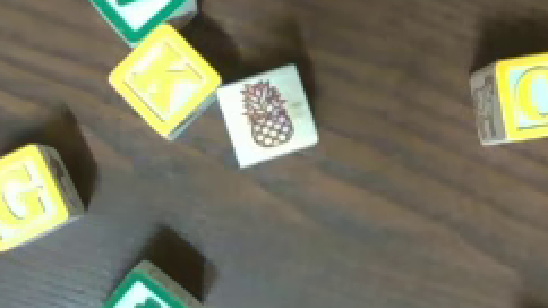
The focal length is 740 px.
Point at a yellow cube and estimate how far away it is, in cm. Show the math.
Pixel: (164, 78)
Opposite edges: (134, 49), (198, 113)
Size in the image = √((198 − 134)² + (113 − 49)²) = 91 px
Physical size ≈ 3.3 cm
Distance = focal length × physical size / size in the image = 740 × 3.3 / 91 = 26.8 cm
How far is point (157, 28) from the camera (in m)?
0.265
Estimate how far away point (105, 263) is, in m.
0.292
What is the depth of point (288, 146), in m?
0.265
